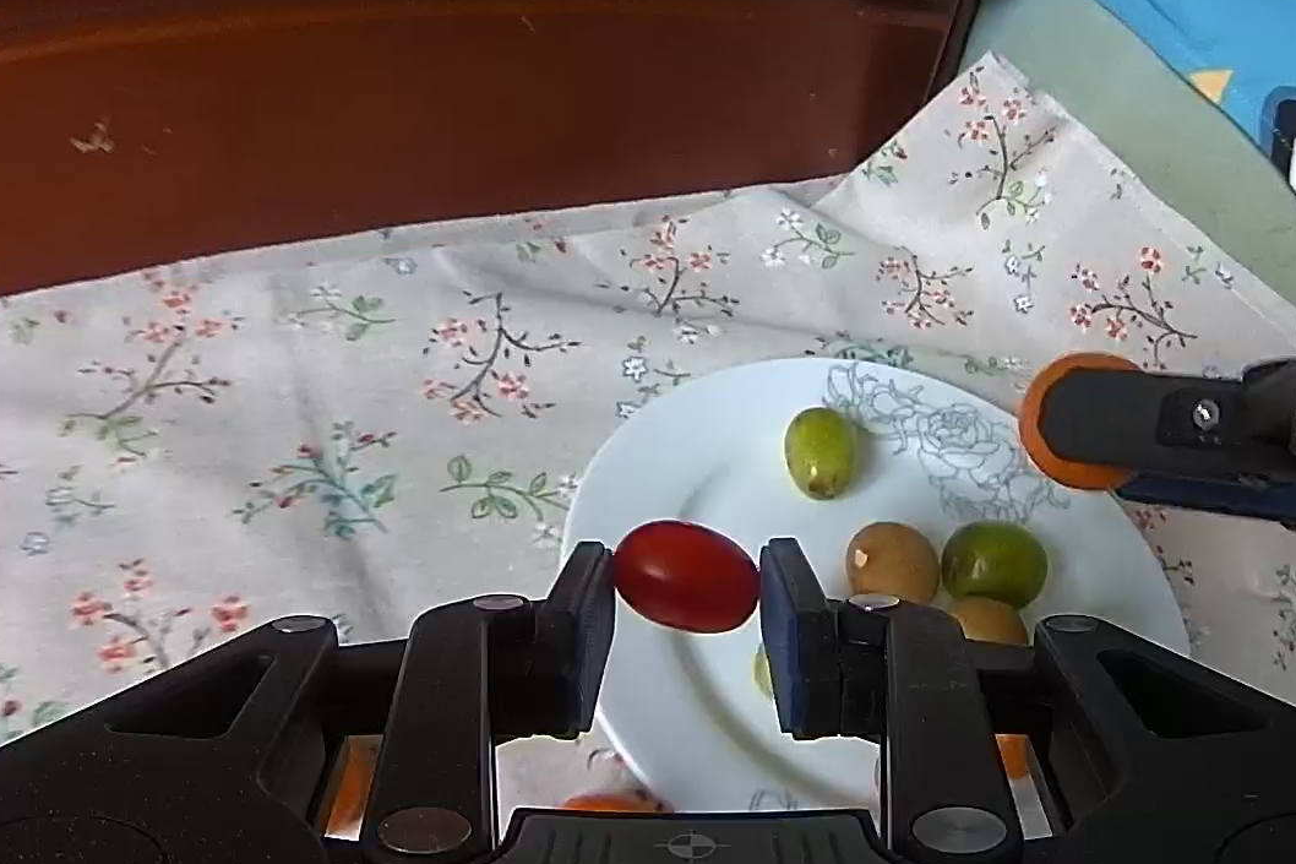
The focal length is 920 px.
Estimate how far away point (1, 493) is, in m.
0.224
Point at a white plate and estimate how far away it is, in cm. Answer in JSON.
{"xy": [693, 454], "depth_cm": 29.2}
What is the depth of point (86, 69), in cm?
23.9
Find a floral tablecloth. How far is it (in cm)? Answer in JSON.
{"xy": [203, 454], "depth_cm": 25.7}
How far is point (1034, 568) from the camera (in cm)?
25.9
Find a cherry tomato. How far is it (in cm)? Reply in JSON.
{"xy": [687, 576], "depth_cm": 14.2}
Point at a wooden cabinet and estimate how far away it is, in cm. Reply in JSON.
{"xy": [448, 49], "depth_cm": 30.4}
